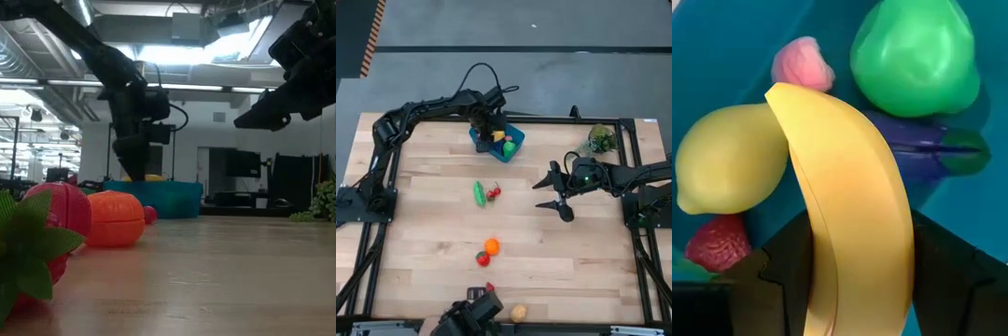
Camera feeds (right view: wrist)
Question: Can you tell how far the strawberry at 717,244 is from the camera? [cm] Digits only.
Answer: 12.9

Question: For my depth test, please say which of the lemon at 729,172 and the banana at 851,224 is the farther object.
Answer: lemon

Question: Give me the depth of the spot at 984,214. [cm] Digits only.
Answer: 11.6

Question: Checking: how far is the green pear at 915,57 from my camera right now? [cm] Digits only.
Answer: 10.5

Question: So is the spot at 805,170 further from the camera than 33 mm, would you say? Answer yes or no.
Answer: yes

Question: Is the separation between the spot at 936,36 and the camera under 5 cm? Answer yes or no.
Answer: no

